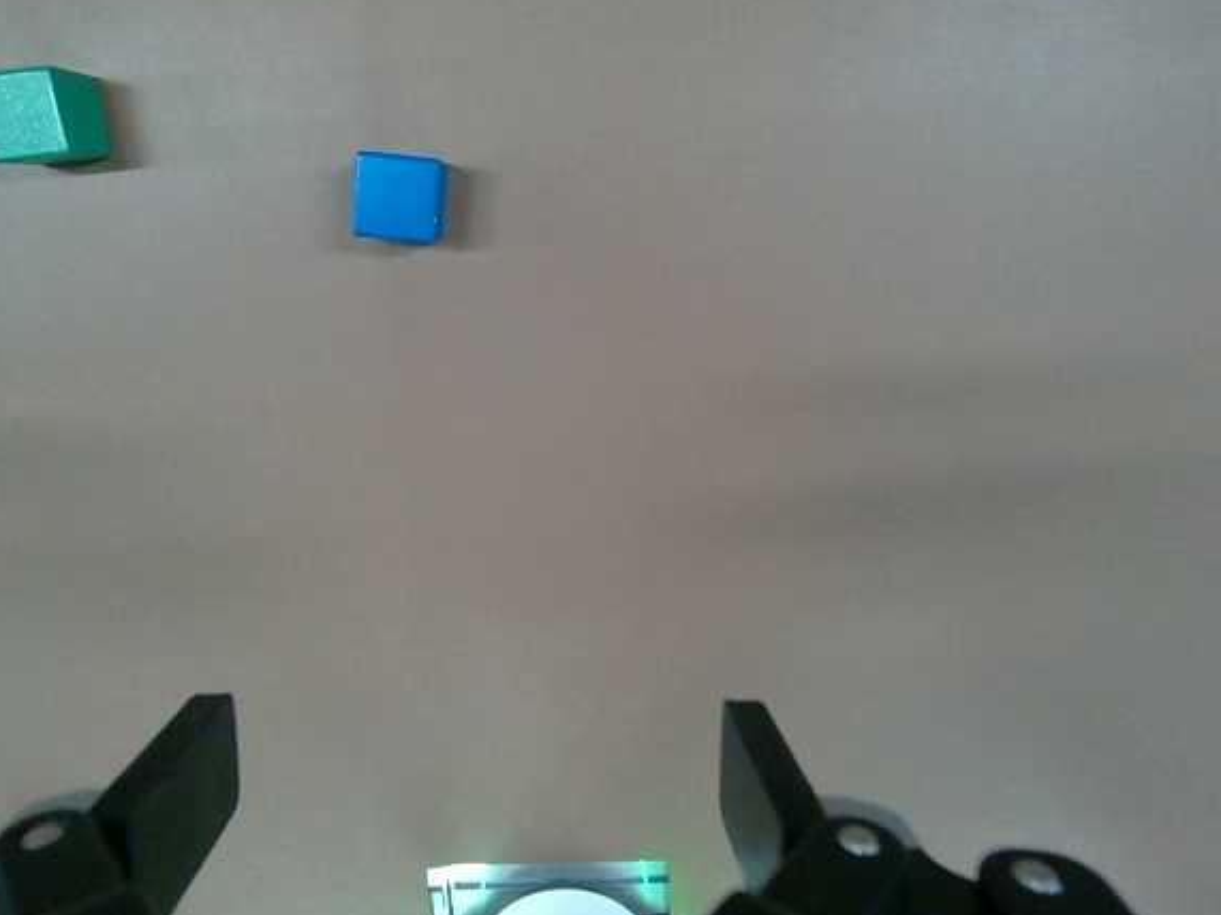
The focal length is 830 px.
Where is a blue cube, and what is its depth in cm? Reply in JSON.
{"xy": [398, 197], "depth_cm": 48.9}
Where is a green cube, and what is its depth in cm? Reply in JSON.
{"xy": [41, 116], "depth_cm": 48.0}
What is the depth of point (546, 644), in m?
0.613
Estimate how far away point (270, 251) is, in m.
0.545
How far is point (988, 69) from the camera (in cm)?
50.9
